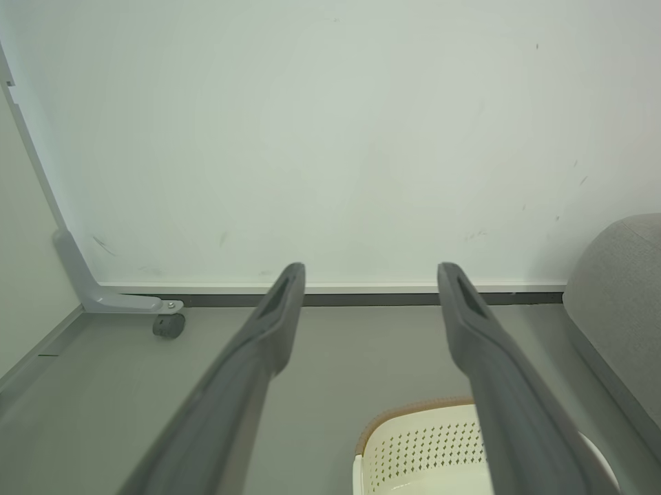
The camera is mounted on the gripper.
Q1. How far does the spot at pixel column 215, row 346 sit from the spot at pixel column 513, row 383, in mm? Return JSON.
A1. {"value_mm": 725}

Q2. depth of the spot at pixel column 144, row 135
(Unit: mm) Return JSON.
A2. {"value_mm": 638}

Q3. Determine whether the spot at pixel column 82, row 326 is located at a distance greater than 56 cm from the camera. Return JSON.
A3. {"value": true}

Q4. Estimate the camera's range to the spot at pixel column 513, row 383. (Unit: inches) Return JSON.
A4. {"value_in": 2.7}

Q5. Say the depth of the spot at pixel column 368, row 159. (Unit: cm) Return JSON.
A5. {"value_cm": 64.5}

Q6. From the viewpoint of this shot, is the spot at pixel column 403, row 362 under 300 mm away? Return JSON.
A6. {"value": false}

